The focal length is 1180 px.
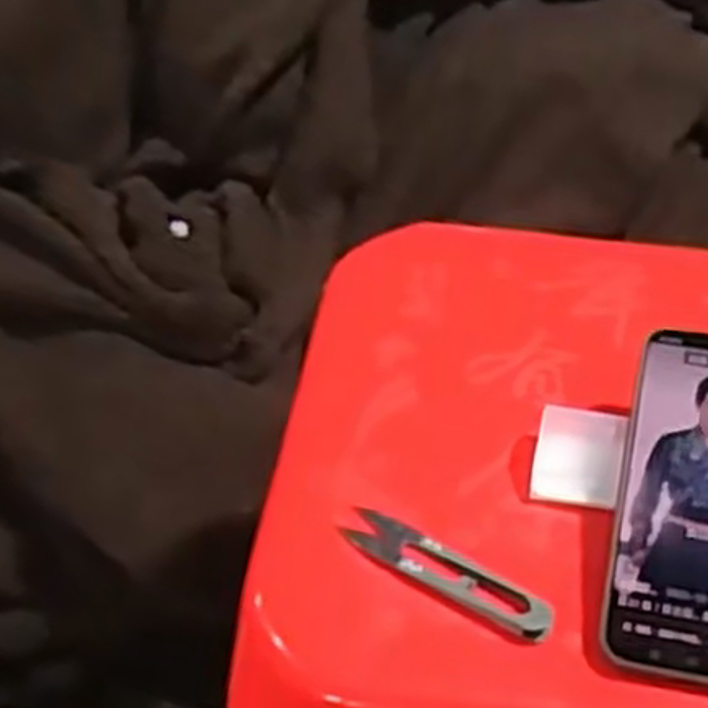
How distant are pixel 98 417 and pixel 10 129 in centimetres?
26.8

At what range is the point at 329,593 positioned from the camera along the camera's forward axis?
1.624 ft

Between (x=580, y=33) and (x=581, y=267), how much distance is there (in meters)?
0.46

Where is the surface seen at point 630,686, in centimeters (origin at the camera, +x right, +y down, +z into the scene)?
(11.0, 13.3, 46.0)

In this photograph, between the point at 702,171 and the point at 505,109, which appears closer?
the point at 505,109

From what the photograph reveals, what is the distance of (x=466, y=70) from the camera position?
1036mm

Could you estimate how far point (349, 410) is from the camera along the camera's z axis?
1.874 ft

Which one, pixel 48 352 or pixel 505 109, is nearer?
pixel 48 352

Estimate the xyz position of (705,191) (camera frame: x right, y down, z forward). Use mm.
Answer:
(343, -159, 1132)

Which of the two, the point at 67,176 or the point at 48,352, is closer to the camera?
the point at 48,352

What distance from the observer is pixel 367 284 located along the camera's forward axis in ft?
2.05

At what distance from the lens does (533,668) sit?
47.1 centimetres

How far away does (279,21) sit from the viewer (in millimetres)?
971

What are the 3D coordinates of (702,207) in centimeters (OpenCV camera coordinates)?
(34.2, -14.4, 113.9)

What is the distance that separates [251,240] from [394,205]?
16.4 centimetres

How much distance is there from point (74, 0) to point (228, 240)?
0.824 ft

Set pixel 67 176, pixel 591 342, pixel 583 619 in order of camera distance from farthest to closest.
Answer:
pixel 67 176, pixel 591 342, pixel 583 619

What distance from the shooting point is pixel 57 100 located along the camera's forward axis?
0.99 m

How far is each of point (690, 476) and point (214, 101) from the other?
0.59 metres

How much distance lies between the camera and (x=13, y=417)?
2.908 feet

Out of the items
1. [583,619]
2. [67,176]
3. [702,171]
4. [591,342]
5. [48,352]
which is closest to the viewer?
[583,619]

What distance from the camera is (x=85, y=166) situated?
3.285ft

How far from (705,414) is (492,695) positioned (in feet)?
0.51
